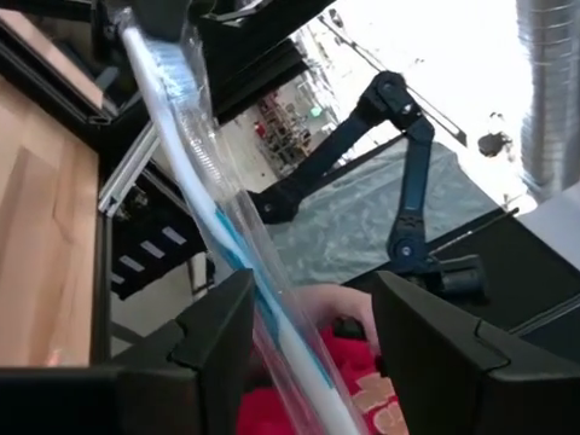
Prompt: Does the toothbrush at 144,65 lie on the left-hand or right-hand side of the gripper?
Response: left

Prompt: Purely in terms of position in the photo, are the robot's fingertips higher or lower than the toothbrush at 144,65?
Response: lower

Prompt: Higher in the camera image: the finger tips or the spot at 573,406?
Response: the finger tips

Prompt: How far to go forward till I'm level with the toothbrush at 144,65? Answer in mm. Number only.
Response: 38

